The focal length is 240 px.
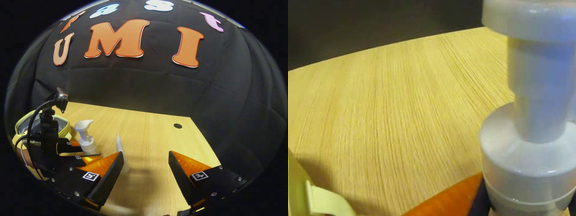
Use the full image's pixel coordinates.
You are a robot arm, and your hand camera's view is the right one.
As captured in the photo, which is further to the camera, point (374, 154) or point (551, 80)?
point (374, 154)

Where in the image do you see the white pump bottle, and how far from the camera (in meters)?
(538, 121), 0.074 meters

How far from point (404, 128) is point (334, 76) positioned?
233 mm

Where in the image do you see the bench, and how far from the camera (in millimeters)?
(392, 91), 359 millimeters

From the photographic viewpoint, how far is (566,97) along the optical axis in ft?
0.218

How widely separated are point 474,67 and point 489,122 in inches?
11.36

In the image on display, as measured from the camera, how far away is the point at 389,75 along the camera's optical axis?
15.66 inches

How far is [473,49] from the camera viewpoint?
1.387 feet

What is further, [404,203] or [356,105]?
[356,105]

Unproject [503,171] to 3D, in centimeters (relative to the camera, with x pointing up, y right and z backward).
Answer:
(-2.8, 2.6, -8.4)

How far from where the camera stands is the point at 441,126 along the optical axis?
28.0 centimetres

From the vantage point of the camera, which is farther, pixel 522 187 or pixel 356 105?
pixel 356 105

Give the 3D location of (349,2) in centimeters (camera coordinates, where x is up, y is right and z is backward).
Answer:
(21.5, -18.6, -40.1)

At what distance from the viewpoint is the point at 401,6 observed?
434mm

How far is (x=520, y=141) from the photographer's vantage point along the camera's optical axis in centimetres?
8.5

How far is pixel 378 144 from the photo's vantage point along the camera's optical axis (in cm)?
27.8

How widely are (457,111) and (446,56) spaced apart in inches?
6.50

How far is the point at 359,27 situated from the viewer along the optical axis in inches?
17.67
